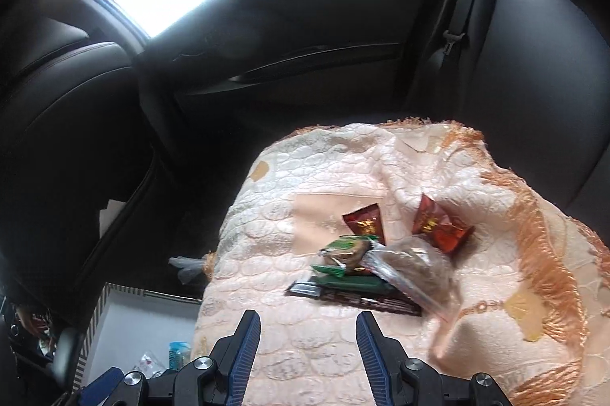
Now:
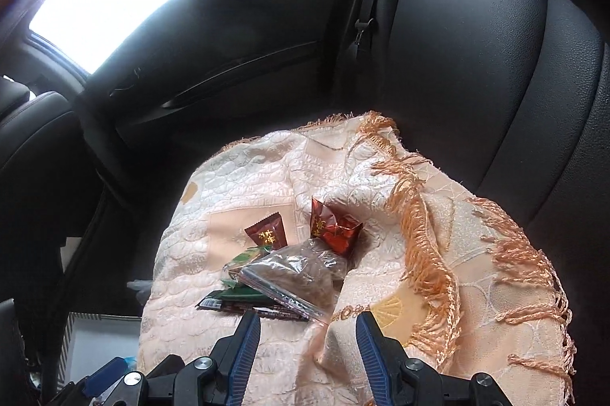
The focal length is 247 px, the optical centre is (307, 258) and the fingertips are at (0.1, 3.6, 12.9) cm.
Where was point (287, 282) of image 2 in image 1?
[413, 274]
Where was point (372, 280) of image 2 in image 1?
[492, 279]
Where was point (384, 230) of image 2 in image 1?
[493, 235]
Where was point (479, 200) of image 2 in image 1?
[574, 221]
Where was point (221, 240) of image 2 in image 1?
[310, 223]
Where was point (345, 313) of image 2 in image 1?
[481, 307]
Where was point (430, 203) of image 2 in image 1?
[546, 217]
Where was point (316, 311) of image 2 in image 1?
[436, 306]
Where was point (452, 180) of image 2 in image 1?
[545, 200]
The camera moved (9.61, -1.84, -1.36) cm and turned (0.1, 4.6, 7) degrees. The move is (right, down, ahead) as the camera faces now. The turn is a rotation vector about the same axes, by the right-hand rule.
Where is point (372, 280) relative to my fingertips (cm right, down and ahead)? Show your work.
Same point in image 1: (492, 279)
Lens distortion: too large to triangulate
Estimated depth ≈ 20.0 cm
Right of the camera = (x − centre x) × depth / focal length = (372 − 307) × 20.0 / 247 = 5.3 cm
Down from the camera = (y − centre y) × depth / focal length = (280 − 258) × 20.0 / 247 = 1.8 cm
From the fingertips = (right, down, depth) − fingertips = (5.3, 1.8, 20.0) − (0.1, 3.6, 12.9) = (5.2, -1.8, 7.1) cm
Between the fingers? no
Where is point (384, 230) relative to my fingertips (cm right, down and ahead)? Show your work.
Same point in image 1: (493, 235)
Lens distortion: too large to triangulate
Estimated depth ≈ 22.6 cm
Right of the camera ≈ 7.3 cm
Down from the camera ≈ -2.7 cm
From the fingertips = (right, down, depth) − fingertips = (7.3, -2.7, 22.6) − (0.1, 3.6, 12.9) = (7.2, -6.3, 9.7) cm
Between the fingers? no
